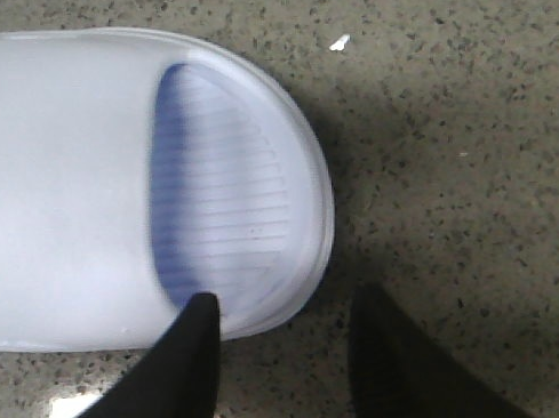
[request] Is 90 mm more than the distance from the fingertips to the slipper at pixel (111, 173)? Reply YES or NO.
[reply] YES.
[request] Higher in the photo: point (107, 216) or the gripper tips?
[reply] Point (107, 216).
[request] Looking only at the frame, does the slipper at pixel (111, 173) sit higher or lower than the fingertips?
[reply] Higher.
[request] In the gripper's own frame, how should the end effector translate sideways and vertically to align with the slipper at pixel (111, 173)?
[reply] Left: 45 mm / up: 22 mm.
